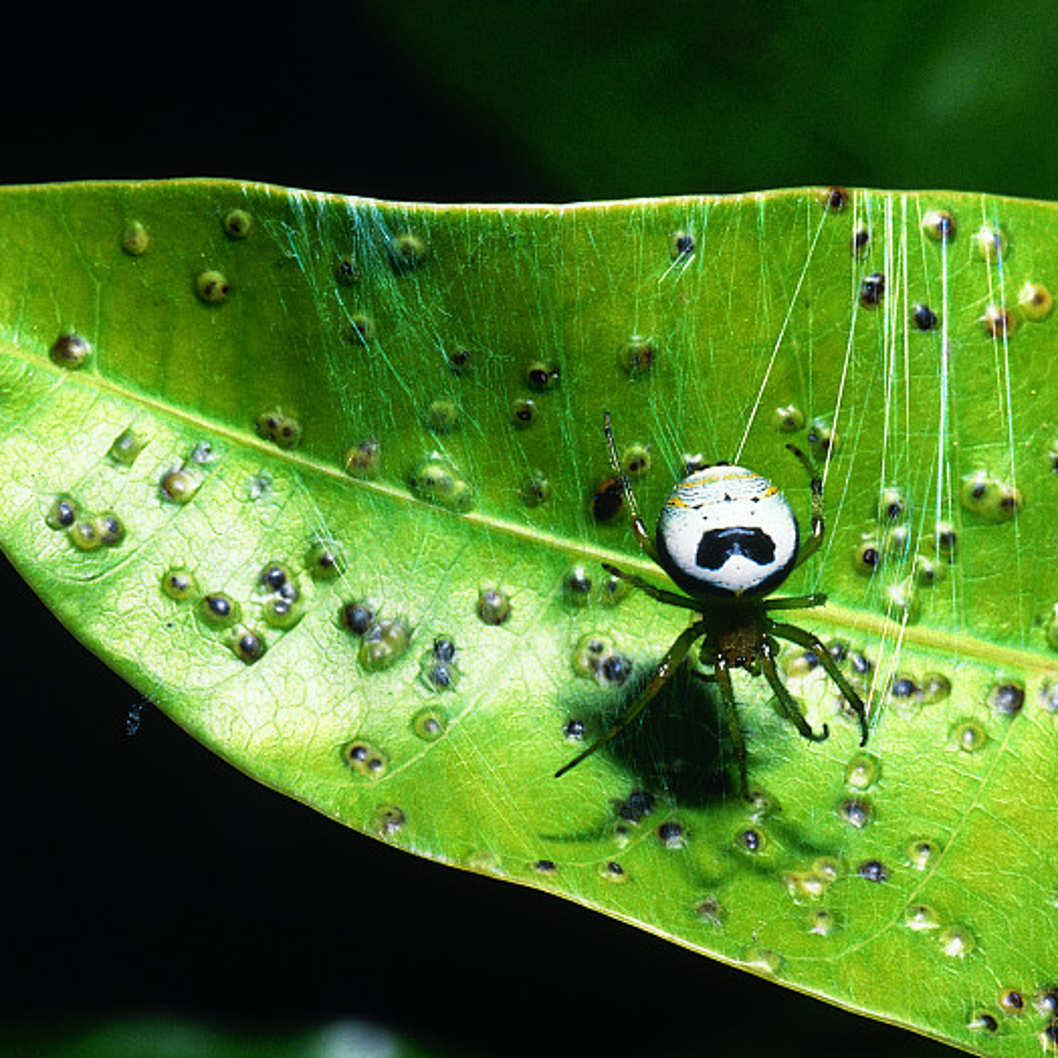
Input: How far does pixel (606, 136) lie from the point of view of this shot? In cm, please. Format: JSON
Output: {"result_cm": 8.3}
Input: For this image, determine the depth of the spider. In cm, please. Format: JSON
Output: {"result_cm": 7.4}
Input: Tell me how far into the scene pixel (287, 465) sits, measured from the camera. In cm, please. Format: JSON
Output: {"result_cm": 7.0}
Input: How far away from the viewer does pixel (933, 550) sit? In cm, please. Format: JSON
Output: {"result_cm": 7.5}
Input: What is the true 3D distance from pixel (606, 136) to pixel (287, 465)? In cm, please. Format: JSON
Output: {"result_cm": 2.5}
